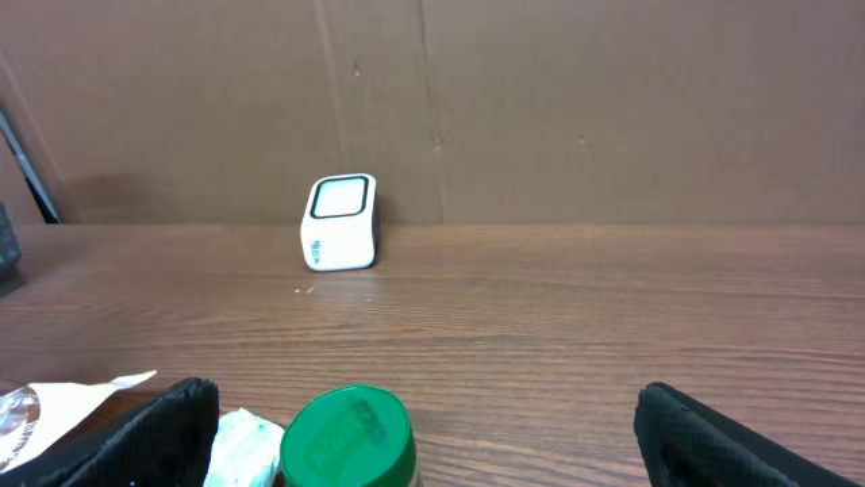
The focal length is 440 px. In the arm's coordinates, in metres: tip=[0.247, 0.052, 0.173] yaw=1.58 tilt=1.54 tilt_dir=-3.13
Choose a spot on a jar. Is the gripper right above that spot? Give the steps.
Jar: pixel (346, 448)
Spot straight below the gripper: below the image
Offset right in the image ≈ -0.051 m
Offset up in the image ≈ 0.075 m
Image right, in the arm's axes = (cos(yaw), sin(yaw)) = (cos(1.58), sin(1.58)) = (-0.009, 1.000)
Image up, in the arm's axes = (-sin(yaw), cos(yaw)) = (-1.000, -0.009)
Move = offset right * image right + offset up * image up = -0.051 * (-0.009, 1.000) + 0.075 * (-1.000, -0.009) = (-0.075, -0.052) m
New position = tip + move = (0.247, 0.052) + (-0.075, -0.052) = (0.172, 0.000) m
Distance to move = sqrt((-0.075)^2 + (-0.052)^2) = 0.091 m
Lined up (within 0.02 m)? 0.091 >= 0.02, so no
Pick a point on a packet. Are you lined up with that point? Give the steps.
Packet: pixel (43, 407)
Spot straight below the gripper: below the image
Offset right in the image ≈ -0.312 m
Offset up in the image ≈ 0.168 m
Image right, in the arm's axes = (cos(yaw), sin(yaw)) = (cos(1.58), sin(1.58)) = (-0.009, 1.000)
Image up, in the arm's axes = (-sin(yaw), cos(yaw)) = (-1.000, -0.009)
Move = offset right * image right + offset up * image up = -0.312 * (-0.009, 1.000) + 0.168 * (-1.000, -0.009) = (-0.165, -0.314) m
New position = tip + move = (0.247, 0.052) + (-0.165, -0.314) = (0.082, -0.262) m
Distance to move = sqrt((-0.165)^2 + (-0.314)^2) = 0.355 m
Lined up (within 0.02 m)? 0.355 >= 0.02, so no
